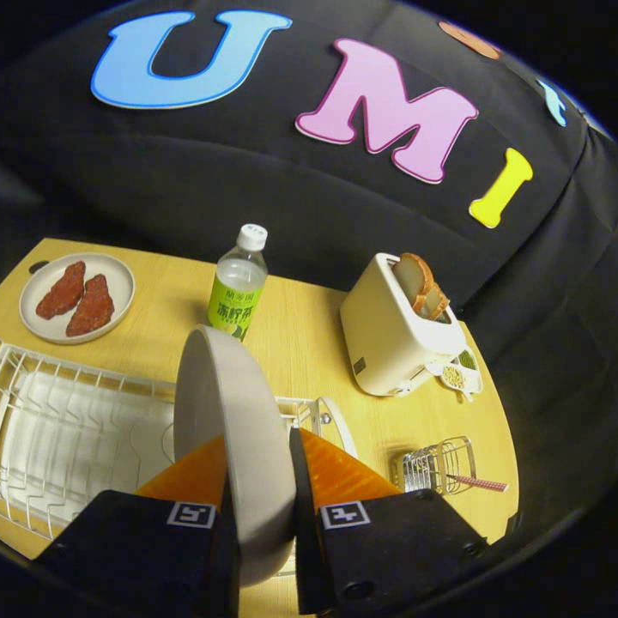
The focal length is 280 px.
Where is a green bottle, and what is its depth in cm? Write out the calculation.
Pixel: (240, 269)
Edges: (215, 271), (262, 287)
Apparent size = √((262 − 215)² + (287 − 271)²) = 50 px
Real size ≈ 5.6 cm
Distance from the camera = focal length × real size / apparent size = 280 × 5.6 / 50 = 31.4 cm
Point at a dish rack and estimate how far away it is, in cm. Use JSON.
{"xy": [69, 439], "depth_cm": 23.0}
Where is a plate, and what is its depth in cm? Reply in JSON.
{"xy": [103, 264], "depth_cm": 42.2}
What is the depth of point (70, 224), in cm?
46.4
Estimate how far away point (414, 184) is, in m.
0.479
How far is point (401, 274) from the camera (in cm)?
39.3
